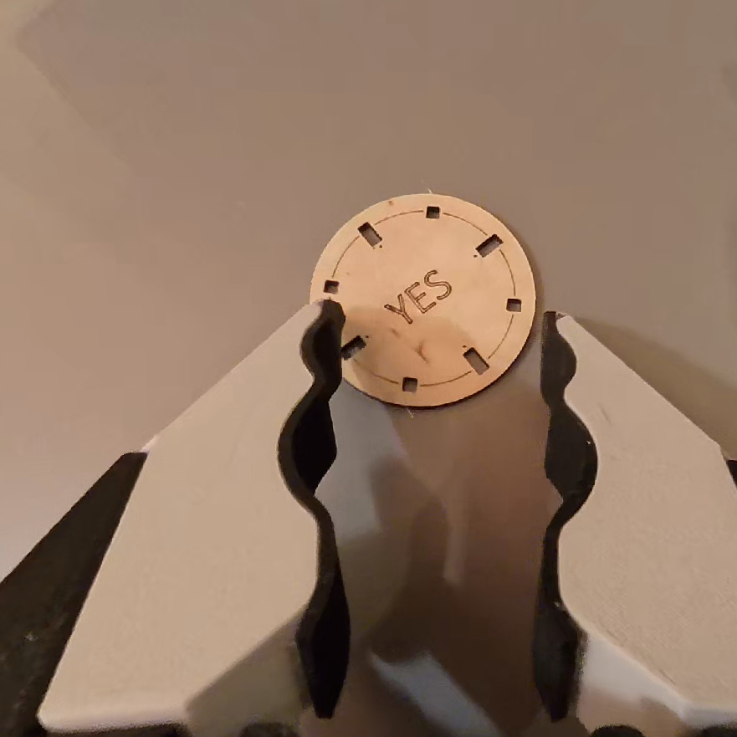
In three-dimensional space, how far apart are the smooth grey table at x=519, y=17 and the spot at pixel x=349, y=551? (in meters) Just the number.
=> 0.144
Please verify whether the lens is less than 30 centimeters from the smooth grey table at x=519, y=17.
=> yes
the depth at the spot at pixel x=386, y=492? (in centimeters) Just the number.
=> 15.0
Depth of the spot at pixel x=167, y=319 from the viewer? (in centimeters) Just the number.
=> 16.9
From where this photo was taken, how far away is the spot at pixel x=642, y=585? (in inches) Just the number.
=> 2.8
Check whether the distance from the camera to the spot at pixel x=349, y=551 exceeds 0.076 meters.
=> yes
